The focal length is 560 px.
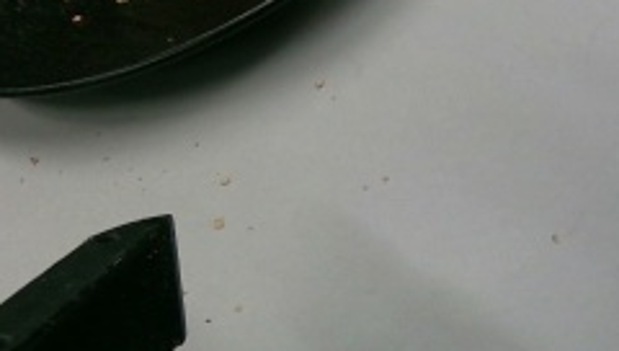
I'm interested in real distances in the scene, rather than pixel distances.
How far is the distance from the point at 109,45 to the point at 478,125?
0.373 feet

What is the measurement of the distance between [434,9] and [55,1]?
0.460 feet

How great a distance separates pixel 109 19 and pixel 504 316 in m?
0.16

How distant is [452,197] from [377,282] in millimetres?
27

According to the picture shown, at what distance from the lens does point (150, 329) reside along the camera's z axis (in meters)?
0.08

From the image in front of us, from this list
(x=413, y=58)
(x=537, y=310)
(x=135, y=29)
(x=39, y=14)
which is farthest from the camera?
(x=39, y=14)

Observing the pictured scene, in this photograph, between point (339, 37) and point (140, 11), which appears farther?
point (140, 11)

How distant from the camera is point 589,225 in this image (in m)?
0.12

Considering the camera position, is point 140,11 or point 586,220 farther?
point 140,11

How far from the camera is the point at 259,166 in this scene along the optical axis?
0.16 m

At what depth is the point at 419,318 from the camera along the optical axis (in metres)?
0.12

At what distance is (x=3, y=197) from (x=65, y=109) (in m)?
0.03

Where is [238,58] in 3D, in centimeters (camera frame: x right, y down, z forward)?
(-2.2, -3.8, 18.7)

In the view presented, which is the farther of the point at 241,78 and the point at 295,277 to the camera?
the point at 241,78

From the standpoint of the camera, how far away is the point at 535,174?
12.7 cm

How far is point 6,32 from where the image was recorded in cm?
21.2

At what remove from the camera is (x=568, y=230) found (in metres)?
0.12

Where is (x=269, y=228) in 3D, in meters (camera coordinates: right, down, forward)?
(-0.009, 0.013, 0.144)

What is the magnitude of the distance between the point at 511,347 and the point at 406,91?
7.7 centimetres

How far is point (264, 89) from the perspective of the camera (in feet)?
0.57

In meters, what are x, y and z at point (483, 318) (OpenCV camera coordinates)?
(0.036, 0.030, 0.112)

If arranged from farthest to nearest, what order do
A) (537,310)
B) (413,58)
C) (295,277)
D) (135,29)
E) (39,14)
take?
1. (39,14)
2. (135,29)
3. (413,58)
4. (295,277)
5. (537,310)

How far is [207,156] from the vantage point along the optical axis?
166 mm
